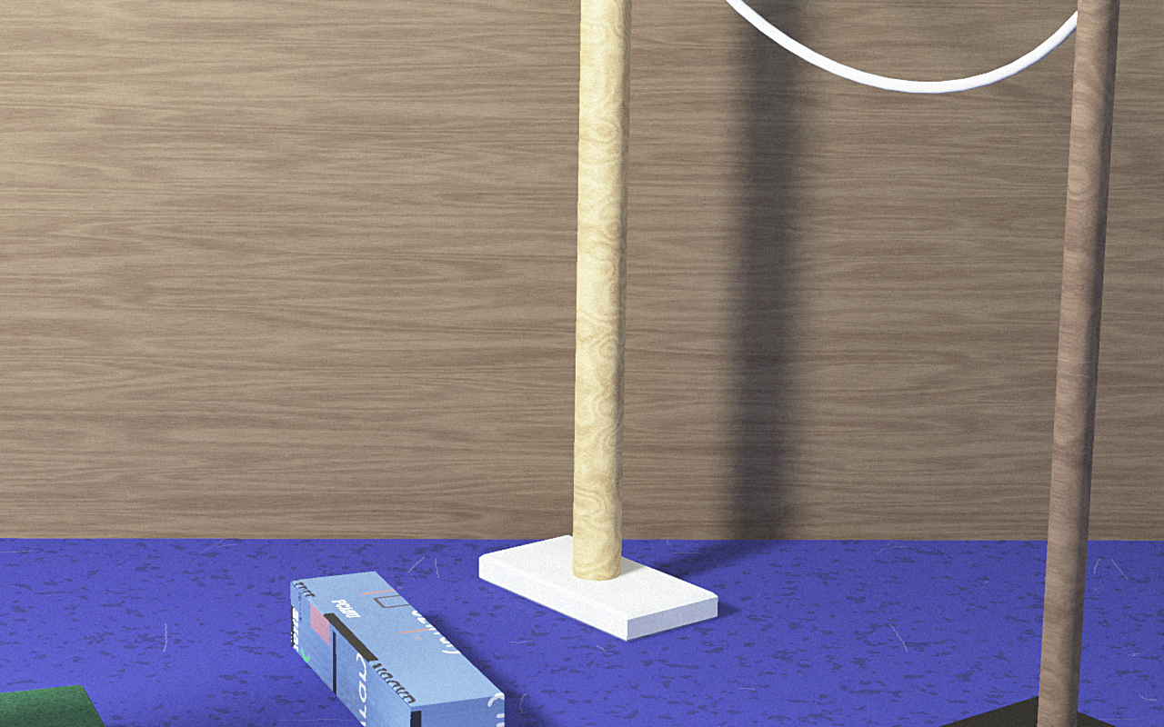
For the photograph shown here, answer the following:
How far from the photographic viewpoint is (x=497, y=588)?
5.497 ft

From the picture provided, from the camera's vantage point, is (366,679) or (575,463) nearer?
(366,679)

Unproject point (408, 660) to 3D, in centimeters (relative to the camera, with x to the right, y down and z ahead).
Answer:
(-8.2, 14.0, 146.2)

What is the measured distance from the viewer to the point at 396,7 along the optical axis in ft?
5.510

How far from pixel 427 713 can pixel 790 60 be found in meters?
0.471

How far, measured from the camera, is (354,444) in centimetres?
174.1

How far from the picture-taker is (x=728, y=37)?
1.691 m

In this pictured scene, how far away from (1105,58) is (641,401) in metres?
0.488

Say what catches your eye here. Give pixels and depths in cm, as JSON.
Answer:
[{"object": "box", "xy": [386, 656], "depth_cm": 146.6}]

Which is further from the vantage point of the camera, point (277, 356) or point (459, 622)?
point (277, 356)

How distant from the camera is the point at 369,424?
1.739 m

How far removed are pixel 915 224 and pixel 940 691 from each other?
1.000 ft

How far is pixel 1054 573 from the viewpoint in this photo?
4.522ft

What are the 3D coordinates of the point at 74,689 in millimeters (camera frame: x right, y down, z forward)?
(-236, 152, 1439)

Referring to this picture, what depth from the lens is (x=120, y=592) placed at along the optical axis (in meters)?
1.659

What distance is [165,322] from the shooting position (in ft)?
5.639

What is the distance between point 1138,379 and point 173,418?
1.785ft

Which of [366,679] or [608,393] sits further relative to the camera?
[608,393]
